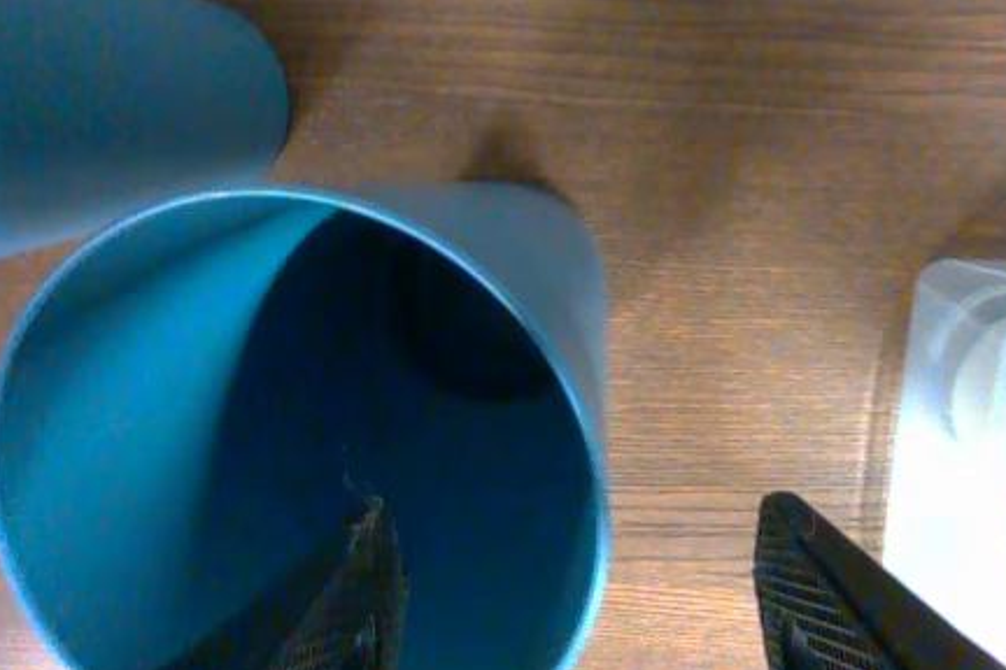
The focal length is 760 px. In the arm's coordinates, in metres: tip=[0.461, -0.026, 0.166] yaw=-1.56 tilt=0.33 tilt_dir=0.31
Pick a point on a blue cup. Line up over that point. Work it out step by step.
Blue cup: at (285, 454)
Spot straight below the gripper: (635, 292)
Error right in the picture ≈ -0.079 m
Error up in the picture ≈ -0.024 m
Picture right, in the arm's axes = (cos(yaw), sin(yaw)) = (cos(-1.56), sin(-1.56)) = (0.011, -1.000)
Picture up, in the arm's axes = (-sin(yaw), cos(yaw)) = (1.000, 0.011)
Move = error right * picture right + error up * picture up = -0.079 * (0.011, -1.000) + (-0.024) * (1.000, 0.011) = (-0.025, 0.079) m
Target = tip + move = (0.461, -0.026) + (-0.025, 0.079) = (0.436, 0.053) m
Length of the move = sqrt((-0.025)^2 + 0.079^2) = 0.083 m
Lined up already (within 0.02 m)? 0.083 >= 0.02, so no
